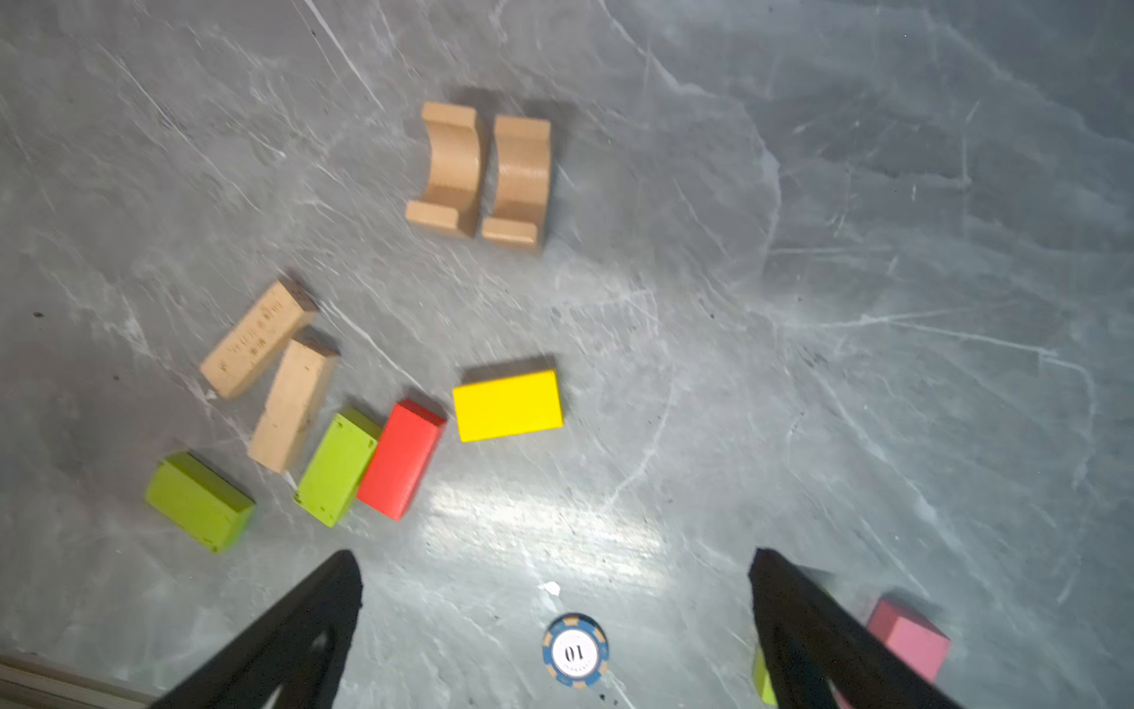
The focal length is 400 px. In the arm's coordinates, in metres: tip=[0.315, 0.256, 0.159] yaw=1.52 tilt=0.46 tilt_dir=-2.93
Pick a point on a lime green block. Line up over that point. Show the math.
Lime green block: pixel (191, 493)
Where the gripper would land: (581, 427)
Gap right in the picture ≈ -0.244 m
Gap up in the picture ≈ -0.040 m
Picture right, in the arm's axes = (cos(yaw), sin(yaw)) = (cos(1.52), sin(1.52)) = (0.051, 0.999)
Picture up, in the arm's axes = (-sin(yaw), cos(yaw)) = (-0.999, 0.051)
Move = gap right · picture right + gap up · picture up = -0.244 · (0.051, 0.999) + (-0.040) · (-0.999, 0.051) = (0.028, -0.246) m
New position = tip + move = (0.315, 0.256) + (0.028, -0.246) = (0.343, 0.010) m
Distance to move = √(0.028² + (-0.246)²) = 0.248 m
Lined up before moving (within 0.02 m)? 0.248 ≥ 0.02, so no
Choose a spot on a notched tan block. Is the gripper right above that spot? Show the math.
Notched tan block: pixel (285, 311)
Where the gripper would land: (581, 427)
Gap right in the picture ≈ -0.176 m
Gap up in the picture ≈ 0.065 m
Picture right, in the arm's axes = (cos(yaw), sin(yaw)) = (cos(1.52), sin(1.52)) = (0.051, 0.999)
Picture up, in the arm's axes = (-sin(yaw), cos(yaw)) = (-0.999, 0.051)
Move = gap right · picture right + gap up · picture up = -0.176 · (0.051, 0.999) + 0.065 · (-0.999, 0.051) = (-0.074, -0.173) m
New position = tip + move = (0.315, 0.256) + (-0.074, -0.173) = (0.241, 0.083) m
Distance to move = √((-0.074)² + (-0.173)²) = 0.188 m
Lined up (within 0.02 m)? 0.188 ≥ 0.02, so no
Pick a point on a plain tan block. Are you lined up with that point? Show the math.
Plain tan block: pixel (446, 208)
Where the gripper would land: (581, 427)
Gap right in the picture ≈ -0.069 m
Gap up in the picture ≈ 0.115 m
Picture right, in the arm's axes = (cos(yaw), sin(yaw)) = (cos(1.52), sin(1.52)) = (0.051, 0.999)
Picture up, in the arm's axes = (-sin(yaw), cos(yaw)) = (-0.999, 0.051)
Move = gap right · picture right + gap up · picture up = -0.069 · (0.051, 0.999) + 0.115 · (-0.999, 0.051) = (-0.118, -0.063) m
New position = tip + move = (0.315, 0.256) + (-0.118, -0.063) = (0.197, 0.193) m
Distance to move = √((-0.118)² + (-0.063)²) = 0.134 m
Lined up (within 0.02 m)? 0.134 ≥ 0.02, so no
